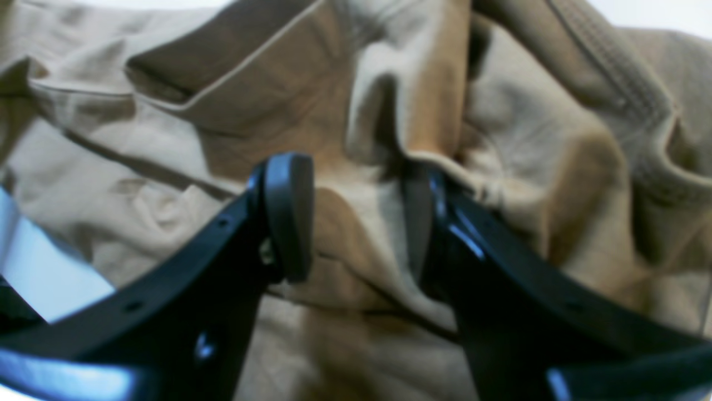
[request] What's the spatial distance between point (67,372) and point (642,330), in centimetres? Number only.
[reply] 8.4
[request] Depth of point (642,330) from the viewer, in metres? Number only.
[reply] 0.047
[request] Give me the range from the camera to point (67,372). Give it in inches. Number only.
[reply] 1.6
